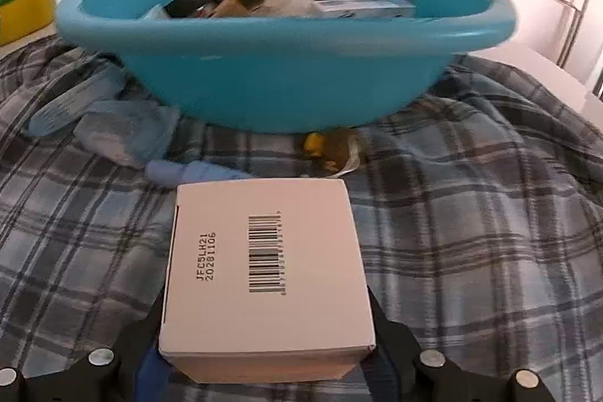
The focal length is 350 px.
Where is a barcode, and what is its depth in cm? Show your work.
Pixel: (265, 228)
Edge pixels: (248, 254), (283, 254)
Size in pixels = 283 - 248 = 35 px
Real size ~ 1.0 cm
Depth = focal length * real size / size in pixels = 350 * 1.0 / 35 = 10.0 cm
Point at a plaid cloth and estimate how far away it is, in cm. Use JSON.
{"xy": [515, 238], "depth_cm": 15.7}
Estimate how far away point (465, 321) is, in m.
0.135
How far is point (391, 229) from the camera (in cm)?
17.6
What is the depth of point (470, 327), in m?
0.132
